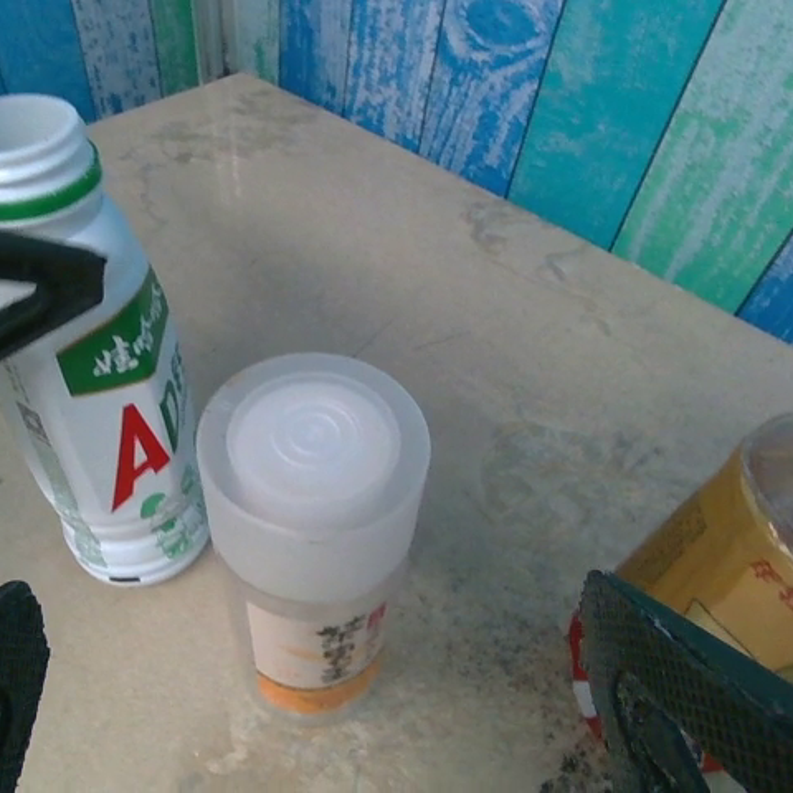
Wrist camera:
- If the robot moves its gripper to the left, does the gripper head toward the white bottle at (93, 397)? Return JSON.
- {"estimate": true}
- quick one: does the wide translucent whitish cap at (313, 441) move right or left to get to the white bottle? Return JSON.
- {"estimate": "left"}
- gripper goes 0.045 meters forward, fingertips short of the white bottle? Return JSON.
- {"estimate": true}
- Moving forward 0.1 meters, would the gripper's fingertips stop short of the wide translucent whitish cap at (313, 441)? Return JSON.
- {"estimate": false}
